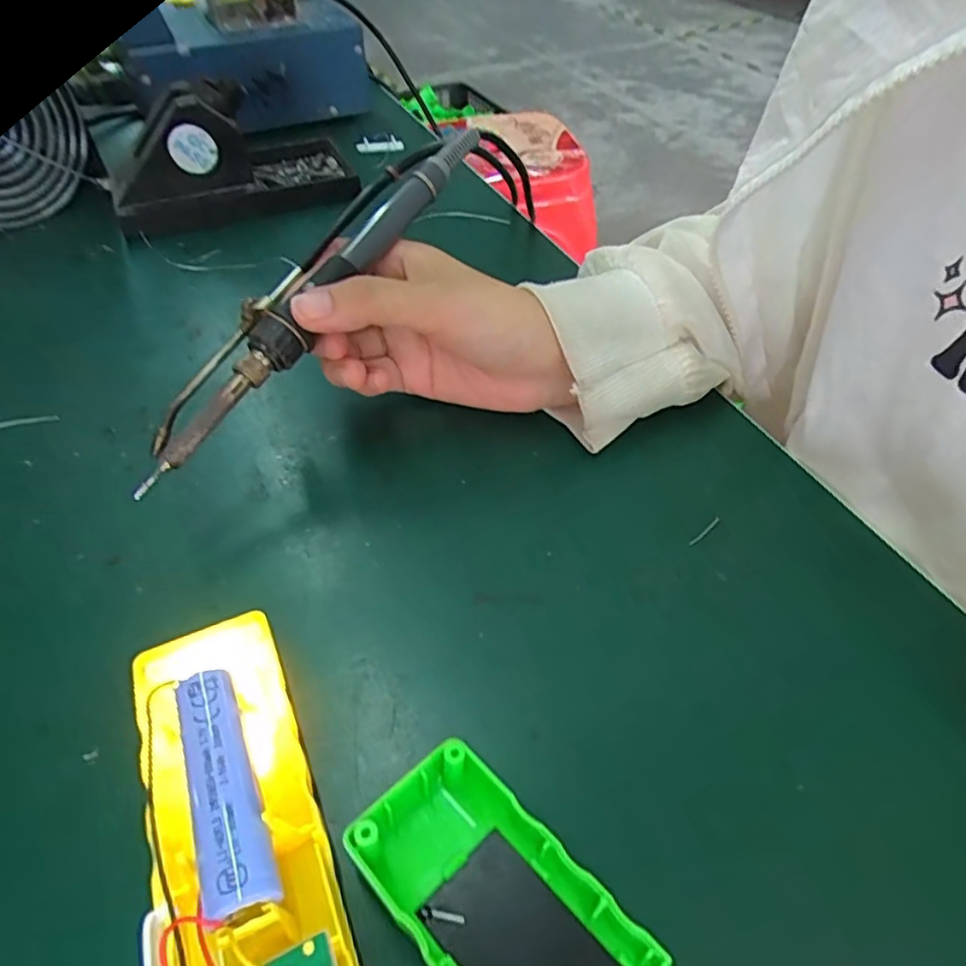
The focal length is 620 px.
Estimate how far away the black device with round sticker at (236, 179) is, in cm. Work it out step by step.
Opposite edges: (117, 216), (356, 174)
Physical size parallel to the image plane ≈ 16.5 cm
Apparent size = √((356 − 117)² + (216 − 174)²) = 243 px
Depth = focal length × physical size ÷ apparent size = 620 × 16.5 ÷ 243 = 42.1 cm
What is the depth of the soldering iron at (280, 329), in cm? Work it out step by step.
Opposite edges: (155, 447), (479, 134)
Physical size parallel to the image plane ≈ 18.6 cm
Apparent size = √((479 − 155)² + (447 − 134)²) = 450 px
Depth = focal length × physical size ÷ apparent size = 620 × 18.6 ÷ 450 = 25.6 cm
